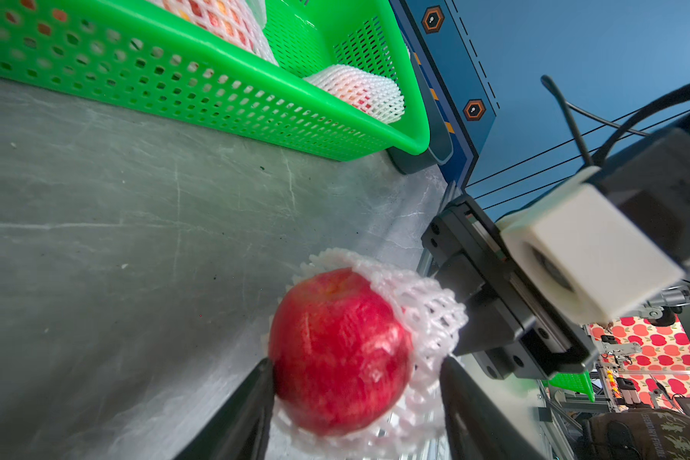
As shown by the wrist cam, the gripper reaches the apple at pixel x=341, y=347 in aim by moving up.
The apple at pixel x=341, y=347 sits three inches from the camera.
